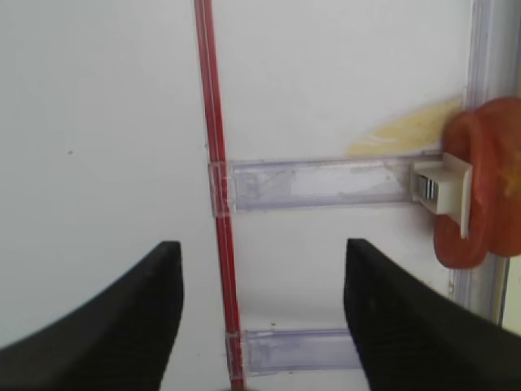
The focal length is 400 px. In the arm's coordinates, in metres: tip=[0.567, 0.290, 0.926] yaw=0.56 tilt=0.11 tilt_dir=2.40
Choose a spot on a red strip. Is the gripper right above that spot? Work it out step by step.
Red strip: at (216, 156)
Where the gripper would land: (267, 159)
Error right in the picture ~ -0.034 m
Error up in the picture ~ 0.002 m
Picture right, in the arm's axes = (cos(yaw), sin(yaw)) = (cos(0.56), sin(0.56)) = (0.847, 0.531)
Picture up, in the arm's axes = (-sin(yaw), cos(yaw)) = (-0.531, 0.847)
Move = error right * picture right + error up * picture up = -0.034 * (0.847, 0.531) + 0.002 * (-0.531, 0.847) = (-0.030, -0.016) m
New position = tip + move = (0.567, 0.290) + (-0.030, -0.016) = (0.537, 0.274) m
Length of the move = sqrt((-0.030)**2 + (-0.016)**2) = 0.034 m
Lined up (within 0.02 m)? 0.034 >= 0.02, so no
